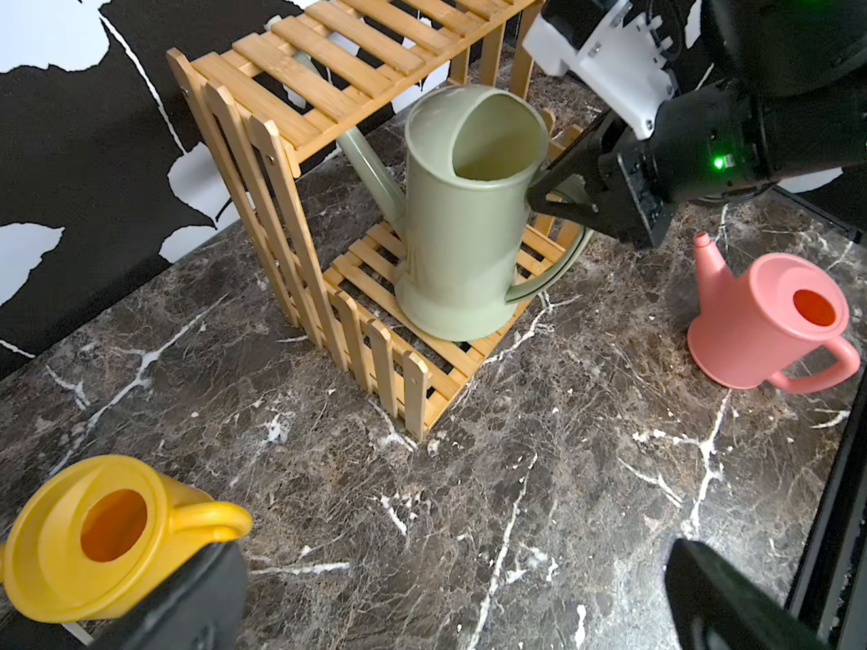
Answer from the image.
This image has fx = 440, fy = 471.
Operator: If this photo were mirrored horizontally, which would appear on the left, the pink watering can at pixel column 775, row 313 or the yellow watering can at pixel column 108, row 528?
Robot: The pink watering can.
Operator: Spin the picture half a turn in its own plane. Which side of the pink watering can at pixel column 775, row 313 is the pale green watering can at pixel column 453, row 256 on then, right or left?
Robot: Right.
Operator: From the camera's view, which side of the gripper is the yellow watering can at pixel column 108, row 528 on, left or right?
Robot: Left.
